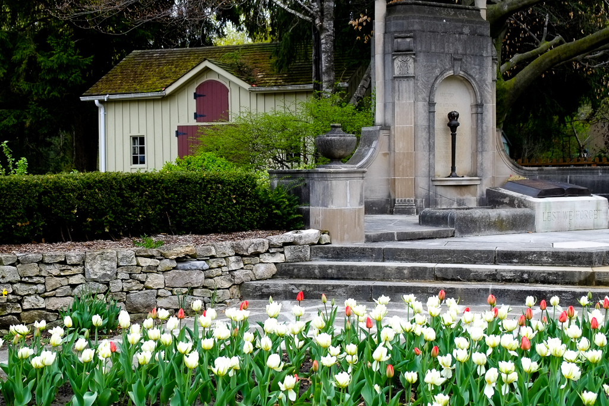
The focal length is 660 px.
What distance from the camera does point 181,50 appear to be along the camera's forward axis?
22703 mm

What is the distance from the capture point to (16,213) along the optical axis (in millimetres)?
7160

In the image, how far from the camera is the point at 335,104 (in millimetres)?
14852

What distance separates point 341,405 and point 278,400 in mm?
493

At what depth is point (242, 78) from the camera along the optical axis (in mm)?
19578

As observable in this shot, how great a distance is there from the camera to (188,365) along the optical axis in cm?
322

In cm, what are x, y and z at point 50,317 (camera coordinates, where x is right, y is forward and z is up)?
(-258, 671, -116)

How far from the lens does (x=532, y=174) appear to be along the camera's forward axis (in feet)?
43.8

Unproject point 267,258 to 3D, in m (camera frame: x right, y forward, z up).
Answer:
(-0.46, 8.21, -0.69)

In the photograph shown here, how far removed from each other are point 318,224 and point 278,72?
1168 centimetres

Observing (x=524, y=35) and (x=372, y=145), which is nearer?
(x=372, y=145)

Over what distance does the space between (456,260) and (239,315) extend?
4.88m

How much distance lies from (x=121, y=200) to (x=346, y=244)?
2955 millimetres

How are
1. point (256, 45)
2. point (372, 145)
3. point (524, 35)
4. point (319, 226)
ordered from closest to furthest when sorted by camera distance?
point (319, 226) < point (372, 145) < point (524, 35) < point (256, 45)

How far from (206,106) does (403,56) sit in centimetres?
968

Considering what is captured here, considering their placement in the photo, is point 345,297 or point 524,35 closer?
point 345,297

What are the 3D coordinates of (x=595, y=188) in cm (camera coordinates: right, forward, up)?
(623, 1420, 32)

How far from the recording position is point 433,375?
3119 mm

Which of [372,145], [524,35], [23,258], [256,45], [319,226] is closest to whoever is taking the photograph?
[23,258]

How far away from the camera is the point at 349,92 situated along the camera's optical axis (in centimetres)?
1992

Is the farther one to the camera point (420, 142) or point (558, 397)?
point (420, 142)

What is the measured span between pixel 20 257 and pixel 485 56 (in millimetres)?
9294

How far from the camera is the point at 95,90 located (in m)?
21.4
